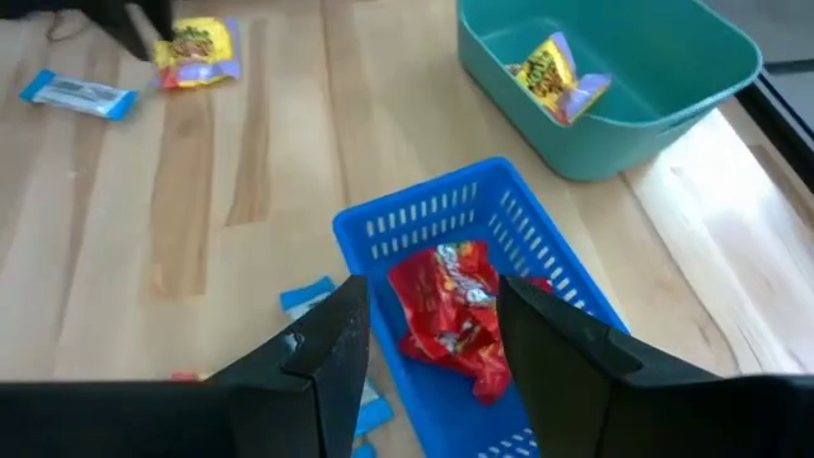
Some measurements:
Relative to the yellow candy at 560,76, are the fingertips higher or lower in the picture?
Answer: lower
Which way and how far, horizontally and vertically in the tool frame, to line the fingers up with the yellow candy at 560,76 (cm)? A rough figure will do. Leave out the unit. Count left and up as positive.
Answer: (-11, 5)
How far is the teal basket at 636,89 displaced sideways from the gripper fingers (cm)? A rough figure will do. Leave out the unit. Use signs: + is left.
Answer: -19
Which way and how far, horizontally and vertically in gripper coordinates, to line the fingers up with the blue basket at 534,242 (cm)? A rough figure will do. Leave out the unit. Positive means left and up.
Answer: (-7, -4)
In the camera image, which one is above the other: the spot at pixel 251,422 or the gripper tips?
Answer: the gripper tips
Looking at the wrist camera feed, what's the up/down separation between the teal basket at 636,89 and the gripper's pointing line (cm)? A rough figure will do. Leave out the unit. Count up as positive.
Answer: 4
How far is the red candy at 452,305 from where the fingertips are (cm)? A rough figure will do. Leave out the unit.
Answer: 13
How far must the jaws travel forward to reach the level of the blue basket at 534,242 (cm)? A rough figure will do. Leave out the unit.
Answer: 13
